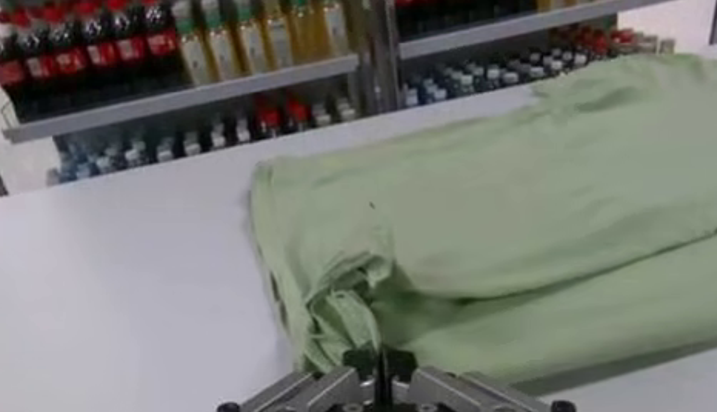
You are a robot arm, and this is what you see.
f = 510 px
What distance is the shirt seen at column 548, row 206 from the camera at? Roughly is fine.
The scene depth at the shirt seen at column 548, row 206 is 35 centimeters.

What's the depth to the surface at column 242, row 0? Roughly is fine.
The surface at column 242, row 0 lies at roughly 124 centimeters from the camera.

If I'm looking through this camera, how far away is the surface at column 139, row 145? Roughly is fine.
The surface at column 139, row 145 lies at roughly 137 centimeters from the camera.

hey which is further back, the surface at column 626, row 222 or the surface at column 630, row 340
Ranking the surface at column 626, row 222 and the surface at column 630, row 340 by depth, the farther comes out as the surface at column 626, row 222.

